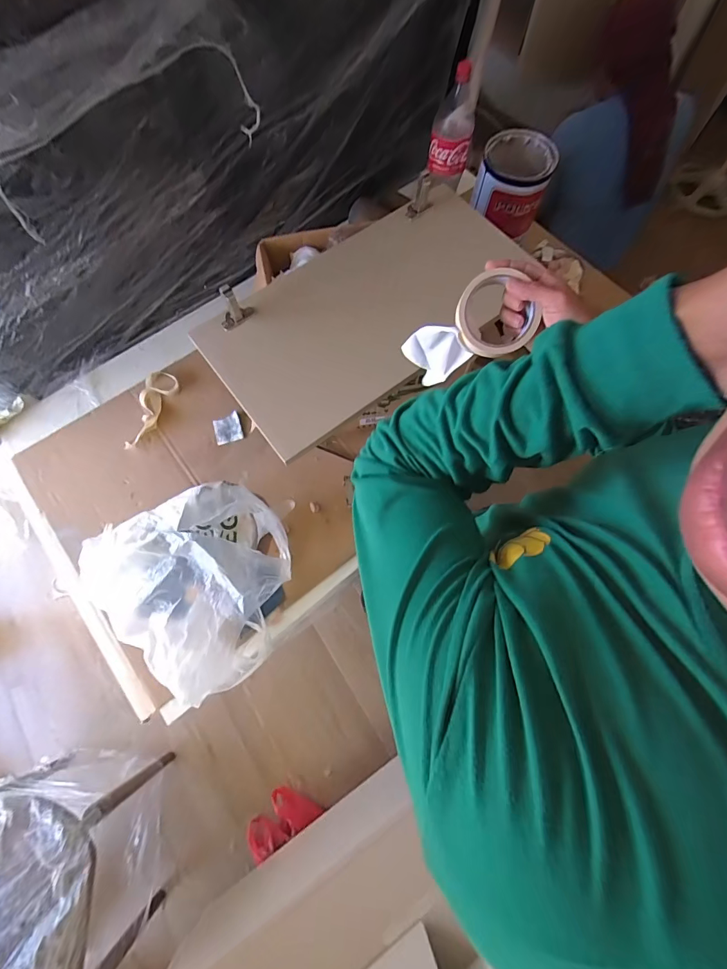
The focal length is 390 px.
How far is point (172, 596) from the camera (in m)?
0.631
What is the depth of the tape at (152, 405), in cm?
85.4
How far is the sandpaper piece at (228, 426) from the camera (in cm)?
85.7
